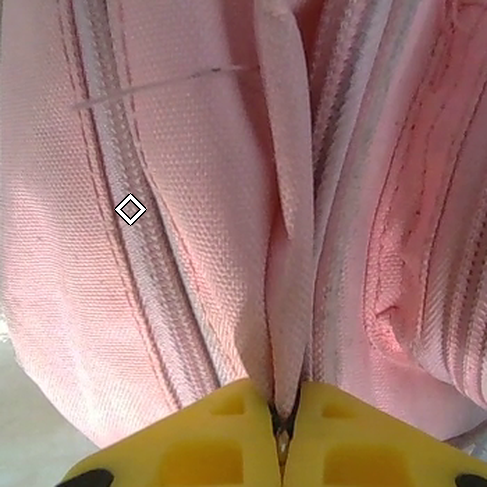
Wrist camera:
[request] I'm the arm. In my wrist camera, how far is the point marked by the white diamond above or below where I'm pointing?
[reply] 3 cm up.
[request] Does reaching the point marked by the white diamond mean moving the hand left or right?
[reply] Left.
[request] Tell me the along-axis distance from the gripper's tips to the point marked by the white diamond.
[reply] 2 cm.
